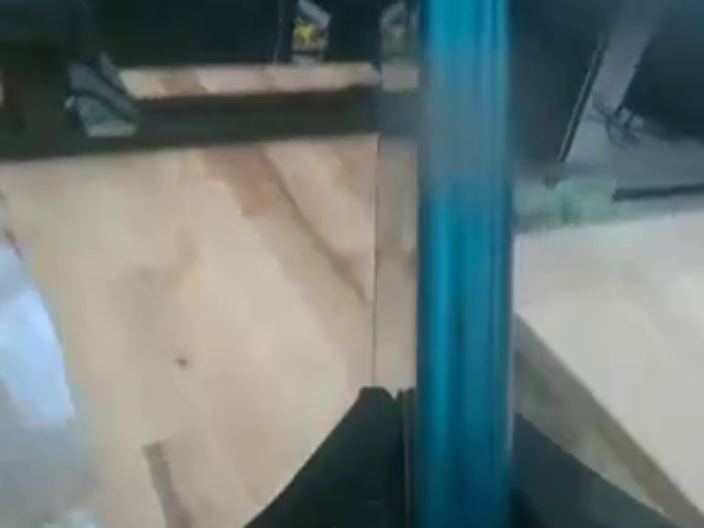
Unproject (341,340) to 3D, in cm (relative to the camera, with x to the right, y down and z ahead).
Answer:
(-0.7, 5.2, 47.2)

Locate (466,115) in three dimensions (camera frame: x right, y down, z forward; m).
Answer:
(0.011, -0.014, 0.070)

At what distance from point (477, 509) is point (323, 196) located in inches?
22.33

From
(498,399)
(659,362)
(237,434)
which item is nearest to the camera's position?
(498,399)

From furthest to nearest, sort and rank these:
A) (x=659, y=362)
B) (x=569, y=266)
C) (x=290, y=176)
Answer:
1. (x=290, y=176)
2. (x=569, y=266)
3. (x=659, y=362)

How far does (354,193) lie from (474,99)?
0.573m

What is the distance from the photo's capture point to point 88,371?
415 millimetres

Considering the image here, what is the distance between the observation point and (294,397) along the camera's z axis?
1.391 ft

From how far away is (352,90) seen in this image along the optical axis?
81.9cm

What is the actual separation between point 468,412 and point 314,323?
0.417m

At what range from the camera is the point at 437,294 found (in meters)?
0.070

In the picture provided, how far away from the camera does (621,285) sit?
0.997ft

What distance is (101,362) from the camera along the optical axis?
1.386 feet

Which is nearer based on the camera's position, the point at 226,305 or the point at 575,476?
the point at 575,476

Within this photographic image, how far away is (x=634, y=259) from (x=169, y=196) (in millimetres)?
392

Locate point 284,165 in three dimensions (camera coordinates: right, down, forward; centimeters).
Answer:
(-6.4, -9.2, 66.8)

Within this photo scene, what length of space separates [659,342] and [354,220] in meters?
0.358

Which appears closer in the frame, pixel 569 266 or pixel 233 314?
pixel 569 266

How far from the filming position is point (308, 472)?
73 millimetres

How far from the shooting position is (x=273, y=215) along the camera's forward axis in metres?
0.591

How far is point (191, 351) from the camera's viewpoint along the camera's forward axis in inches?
17.44

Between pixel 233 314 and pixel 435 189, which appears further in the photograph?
pixel 233 314

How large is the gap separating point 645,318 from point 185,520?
0.767 ft
